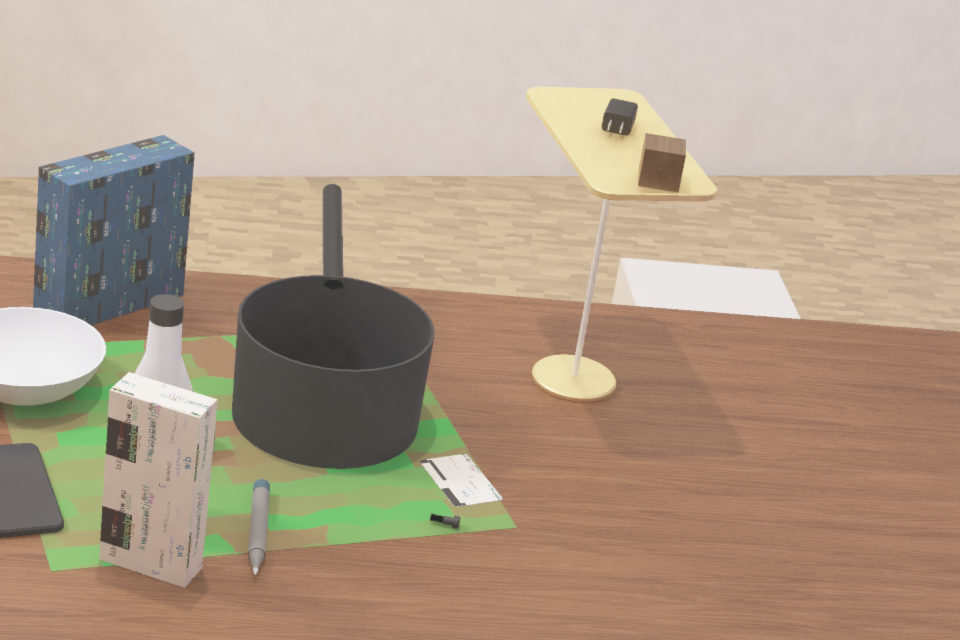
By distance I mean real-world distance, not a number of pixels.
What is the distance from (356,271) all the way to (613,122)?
2.287 metres

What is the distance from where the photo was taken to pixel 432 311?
2.378 meters

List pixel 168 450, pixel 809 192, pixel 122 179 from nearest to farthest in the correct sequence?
pixel 168 450
pixel 122 179
pixel 809 192

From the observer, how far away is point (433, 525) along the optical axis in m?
1.991

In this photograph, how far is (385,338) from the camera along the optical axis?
218.4cm

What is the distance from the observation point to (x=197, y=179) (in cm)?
468.6

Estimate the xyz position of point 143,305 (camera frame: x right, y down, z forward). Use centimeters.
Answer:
(-37.4, -1.6, 228.6)

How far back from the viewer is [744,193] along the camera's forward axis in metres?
5.049

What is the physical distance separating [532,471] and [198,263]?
233.1 centimetres

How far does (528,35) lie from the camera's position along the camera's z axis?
15.663 ft

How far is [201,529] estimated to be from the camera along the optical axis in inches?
72.68

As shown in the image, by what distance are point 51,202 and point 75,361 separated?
6.73 inches

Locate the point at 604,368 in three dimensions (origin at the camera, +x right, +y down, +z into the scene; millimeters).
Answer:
(139, 54, 2299)

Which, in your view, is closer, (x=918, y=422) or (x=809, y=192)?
(x=918, y=422)

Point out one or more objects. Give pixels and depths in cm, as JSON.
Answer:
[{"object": "card", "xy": [460, 480], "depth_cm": 206.6}, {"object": "bolt", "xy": [446, 520], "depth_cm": 198.7}]

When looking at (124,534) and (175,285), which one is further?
(175,285)

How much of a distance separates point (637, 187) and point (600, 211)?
2.808 metres

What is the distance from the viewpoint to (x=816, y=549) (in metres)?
2.049
